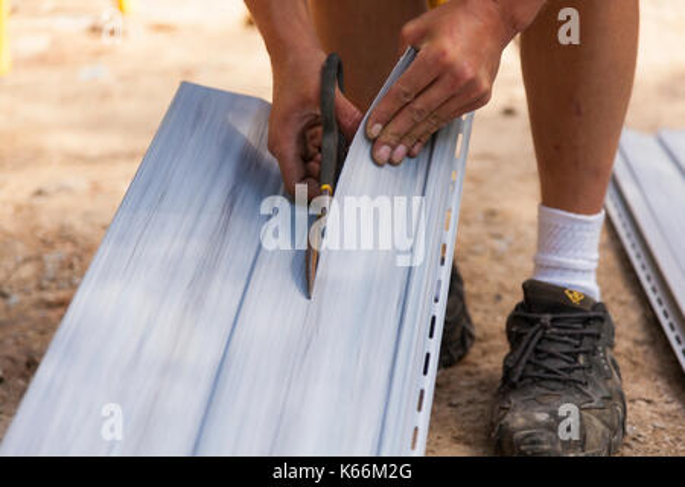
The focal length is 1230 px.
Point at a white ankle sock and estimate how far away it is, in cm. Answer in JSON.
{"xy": [568, 250], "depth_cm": 128.7}
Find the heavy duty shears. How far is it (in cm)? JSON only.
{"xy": [328, 157], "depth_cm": 111.8}
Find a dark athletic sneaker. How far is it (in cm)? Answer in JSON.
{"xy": [559, 378], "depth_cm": 123.7}
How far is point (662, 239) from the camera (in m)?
1.544
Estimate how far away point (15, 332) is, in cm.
142.0
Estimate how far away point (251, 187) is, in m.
1.182
